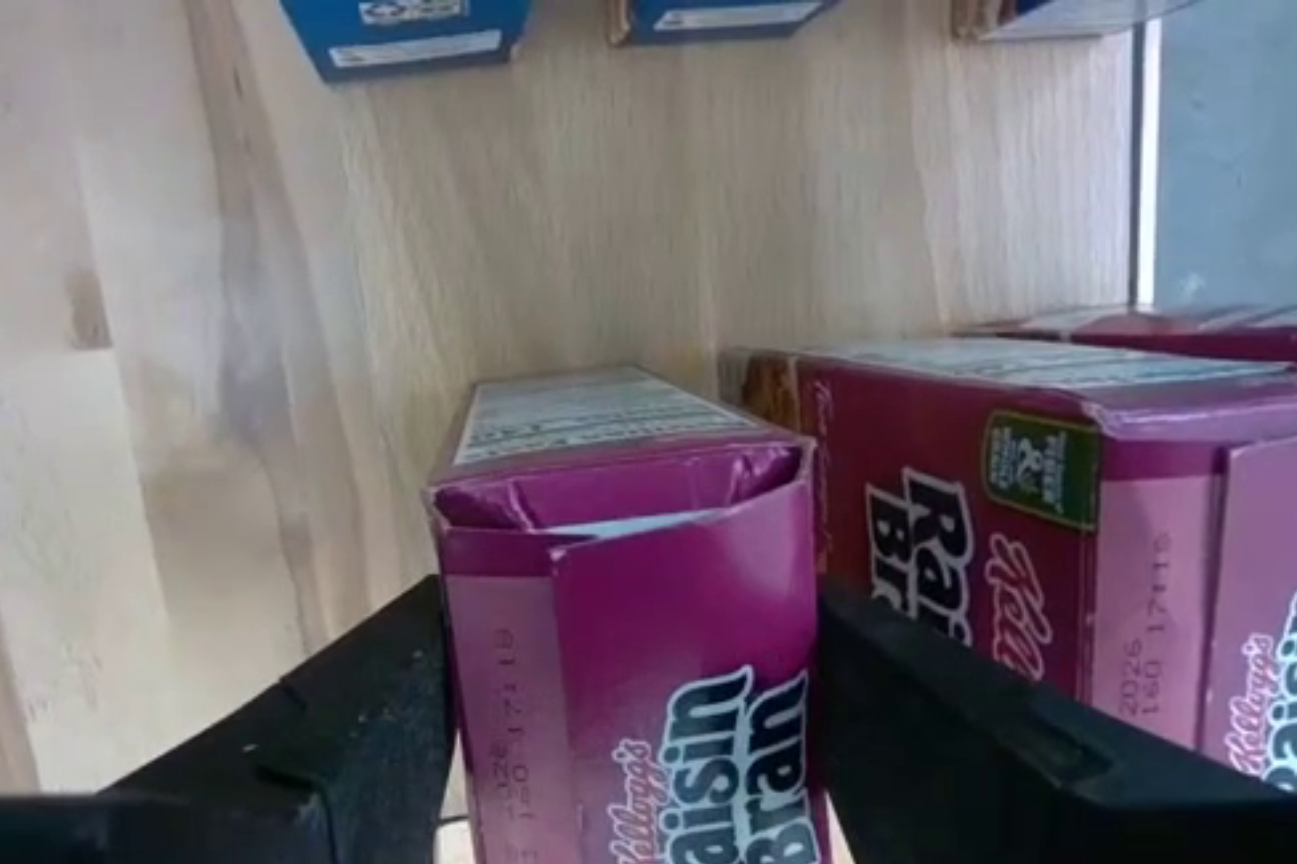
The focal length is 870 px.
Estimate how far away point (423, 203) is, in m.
0.195
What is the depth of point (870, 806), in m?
0.086
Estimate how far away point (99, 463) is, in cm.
23.7
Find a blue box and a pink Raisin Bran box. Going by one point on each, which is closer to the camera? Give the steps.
Blue box: at (445, 43), depth ~ 16.3 cm
Pink Raisin Bran box: at (620, 501), depth ~ 9.0 cm
Depths: 9.0 < 16.3
Answer: pink Raisin Bran box
